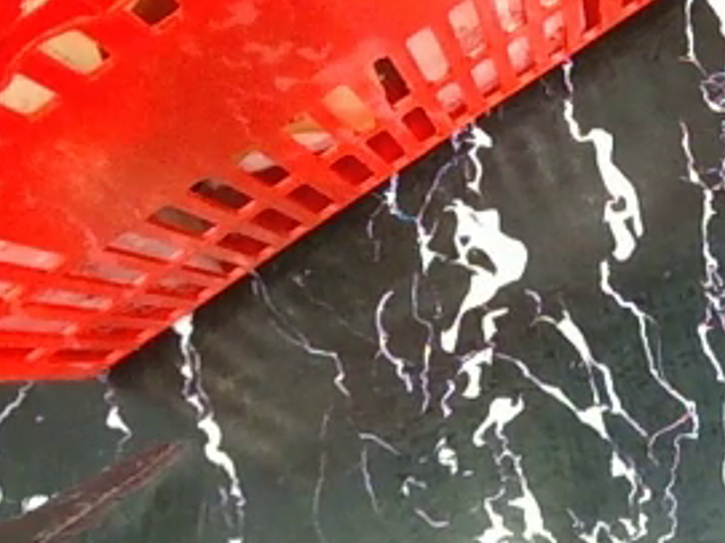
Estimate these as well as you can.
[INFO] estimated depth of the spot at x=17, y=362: 36 cm
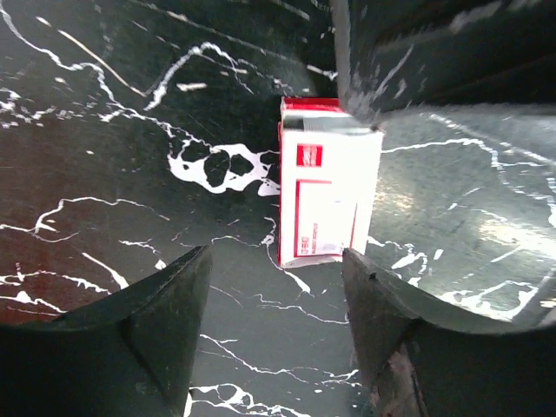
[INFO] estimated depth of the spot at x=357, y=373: 21 cm
